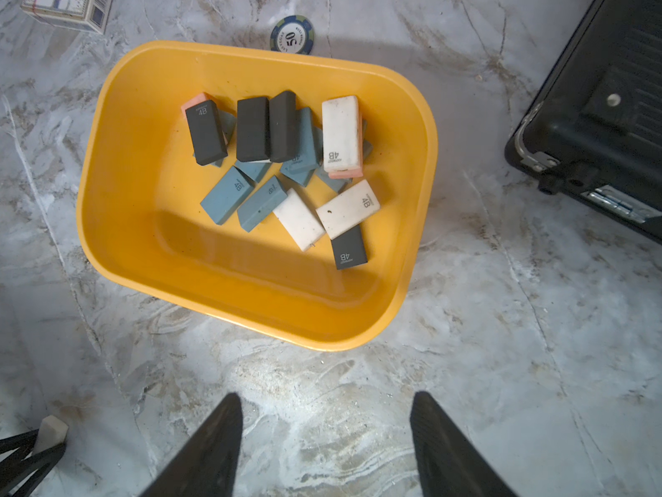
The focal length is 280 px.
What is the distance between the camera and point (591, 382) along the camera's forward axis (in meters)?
0.200

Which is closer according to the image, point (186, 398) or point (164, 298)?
point (164, 298)

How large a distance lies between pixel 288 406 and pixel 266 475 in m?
0.060

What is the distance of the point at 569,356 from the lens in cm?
20.2

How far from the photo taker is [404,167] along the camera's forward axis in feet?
0.728

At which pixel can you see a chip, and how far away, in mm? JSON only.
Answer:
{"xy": [291, 35], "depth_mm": 246}

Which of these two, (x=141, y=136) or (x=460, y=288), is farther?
(x=141, y=136)

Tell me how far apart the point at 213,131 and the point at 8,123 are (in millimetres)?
285

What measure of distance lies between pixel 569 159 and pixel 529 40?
0.359 ft

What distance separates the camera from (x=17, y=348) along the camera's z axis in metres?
0.301

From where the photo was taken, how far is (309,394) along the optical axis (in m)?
0.238

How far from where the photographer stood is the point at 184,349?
26.2 cm

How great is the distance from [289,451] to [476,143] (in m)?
0.278

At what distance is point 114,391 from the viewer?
10.84 inches

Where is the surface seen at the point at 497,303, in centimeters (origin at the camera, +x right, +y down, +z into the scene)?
(12.3, 3.8, 21.2)

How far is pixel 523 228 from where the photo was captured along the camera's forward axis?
0.209 metres

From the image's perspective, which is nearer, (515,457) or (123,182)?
(515,457)

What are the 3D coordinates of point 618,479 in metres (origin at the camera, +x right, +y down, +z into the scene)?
(0.196, 0.147, 0.195)
